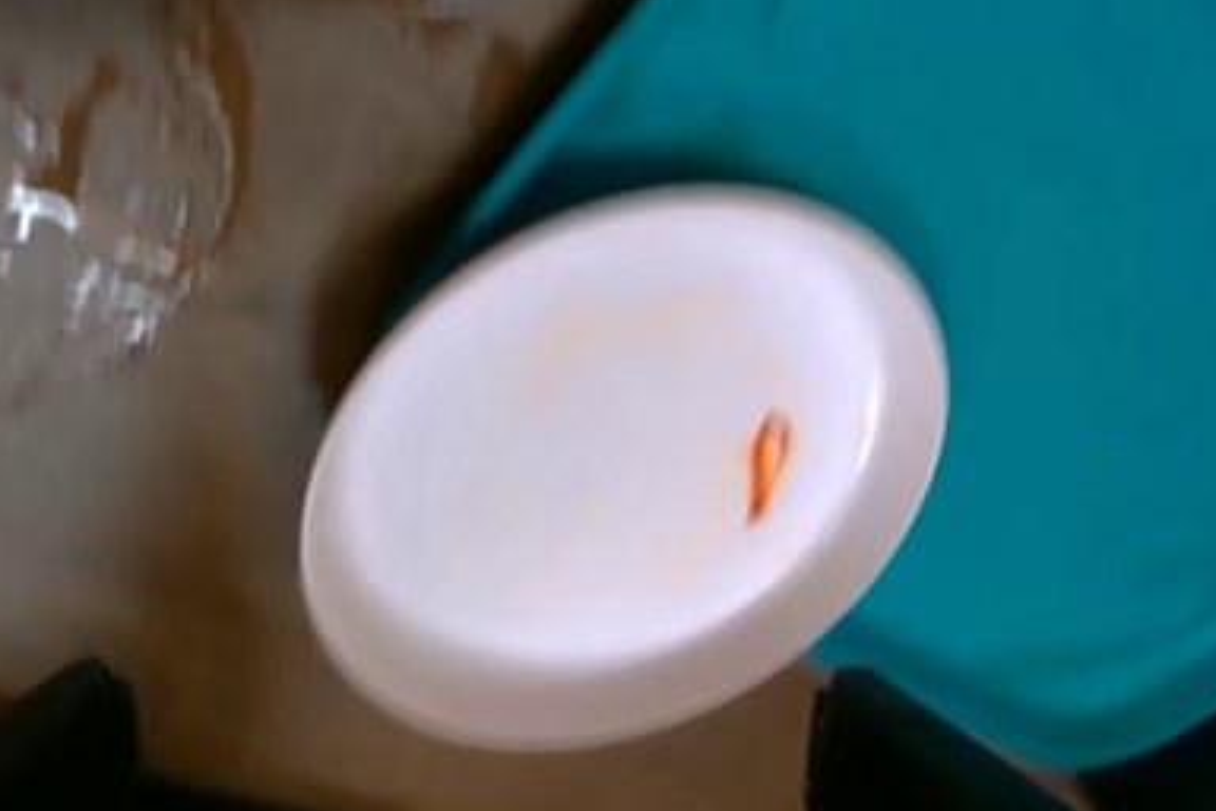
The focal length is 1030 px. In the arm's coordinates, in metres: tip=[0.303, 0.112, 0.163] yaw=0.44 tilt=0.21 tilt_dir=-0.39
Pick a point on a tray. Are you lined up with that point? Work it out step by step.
Tray: at (1138, 121)
Going straight down, the gripper lands at: (364, 65)
Error right in the image ≈ 0.203 m
Error up in the image ≈ -0.022 m
Image right, in the arm's axes = (cos(yaw), sin(yaw)) = (cos(0.44), sin(0.44)) = (0.905, 0.426)
Image up, in the arm's axes = (-sin(yaw), cos(yaw)) = (-0.426, 0.905)
Move = error right × image right + error up × image up = 0.203 × (0.905, 0.426) + (-0.022) × (-0.426, 0.905) = (0.193, 0.067) m
New position = tip + move = (0.303, 0.112) + (0.193, 0.067) = (0.496, 0.179) m
Length of the move = √(0.193² + 0.067²) = 0.204 m
Lined up (within 0.02 m)? 0.204 ≥ 0.02, so no
